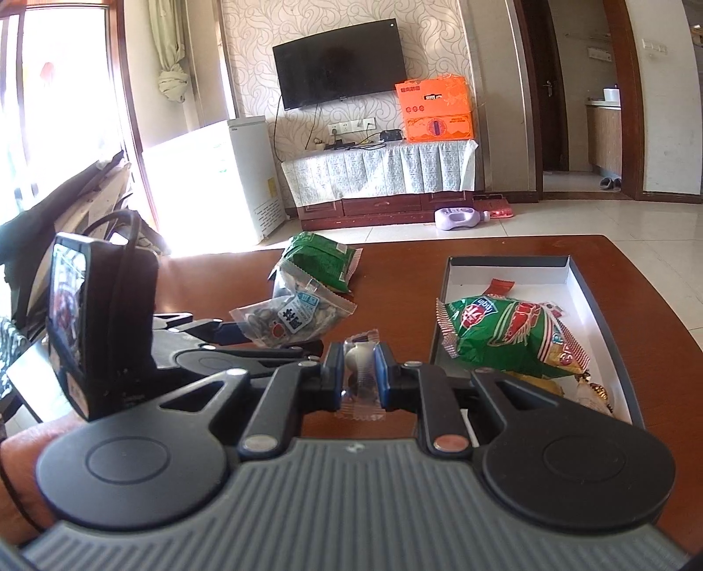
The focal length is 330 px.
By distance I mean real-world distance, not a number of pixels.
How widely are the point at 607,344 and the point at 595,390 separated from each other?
59 millimetres

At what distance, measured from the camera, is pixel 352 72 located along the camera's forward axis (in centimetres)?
206.0

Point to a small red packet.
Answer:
(498, 287)

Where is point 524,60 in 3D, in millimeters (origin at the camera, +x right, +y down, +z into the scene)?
(1188, -1487, 1725)

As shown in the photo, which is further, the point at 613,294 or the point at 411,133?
the point at 411,133

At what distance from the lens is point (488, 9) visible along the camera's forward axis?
5.313ft

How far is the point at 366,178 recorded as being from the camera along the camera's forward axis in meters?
2.05

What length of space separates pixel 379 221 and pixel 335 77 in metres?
1.14

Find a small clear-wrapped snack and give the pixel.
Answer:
(357, 369)

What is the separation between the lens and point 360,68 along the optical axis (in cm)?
203.6

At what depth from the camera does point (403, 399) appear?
0.09m

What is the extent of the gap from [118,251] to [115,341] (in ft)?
0.12

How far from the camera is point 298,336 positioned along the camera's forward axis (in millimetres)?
275

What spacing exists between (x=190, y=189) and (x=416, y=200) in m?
1.63

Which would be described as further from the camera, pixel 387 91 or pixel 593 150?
pixel 593 150

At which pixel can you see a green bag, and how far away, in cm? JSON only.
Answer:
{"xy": [501, 333], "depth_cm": 23.7}

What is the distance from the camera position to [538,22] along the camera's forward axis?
7.879 ft

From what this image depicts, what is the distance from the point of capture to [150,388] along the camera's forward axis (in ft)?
0.41

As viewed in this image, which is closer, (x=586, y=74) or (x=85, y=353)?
(x=85, y=353)

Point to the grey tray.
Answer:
(448, 281)

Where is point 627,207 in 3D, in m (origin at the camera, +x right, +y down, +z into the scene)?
(2.079, -0.481, 1.824)
